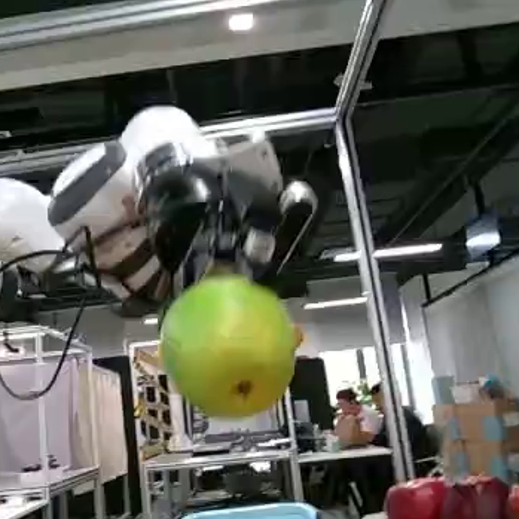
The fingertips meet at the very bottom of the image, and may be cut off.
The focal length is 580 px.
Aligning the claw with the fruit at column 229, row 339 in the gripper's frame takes thirty-four millimetres to the right and twenty millimetres up.
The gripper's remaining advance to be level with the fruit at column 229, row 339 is one hundred sixty-eight millimetres.
